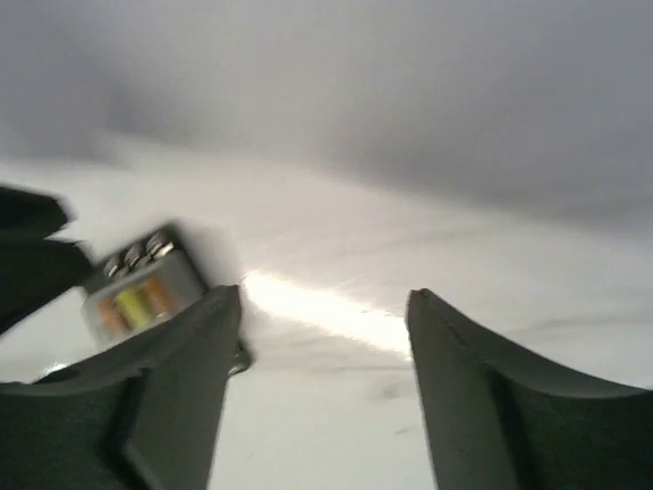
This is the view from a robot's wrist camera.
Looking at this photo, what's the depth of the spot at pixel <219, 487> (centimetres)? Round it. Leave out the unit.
27
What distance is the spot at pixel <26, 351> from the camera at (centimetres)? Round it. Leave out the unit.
27
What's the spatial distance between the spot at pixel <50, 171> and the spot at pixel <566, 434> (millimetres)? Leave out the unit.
248
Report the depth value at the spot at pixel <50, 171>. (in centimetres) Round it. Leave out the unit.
22
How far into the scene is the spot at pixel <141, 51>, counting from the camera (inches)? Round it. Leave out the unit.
8
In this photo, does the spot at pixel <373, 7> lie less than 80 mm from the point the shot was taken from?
no
